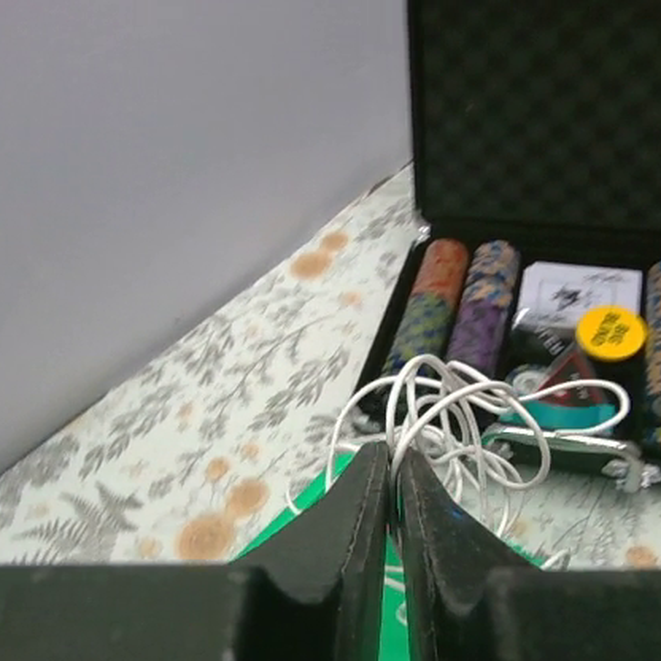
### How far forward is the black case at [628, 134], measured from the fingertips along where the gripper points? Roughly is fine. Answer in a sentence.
The black case at [628, 134] lies ahead of the gripper tips, along the gripper axis, by 37cm.

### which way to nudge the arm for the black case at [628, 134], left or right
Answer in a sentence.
The lateral correction needed for the black case at [628, 134] is to the right.

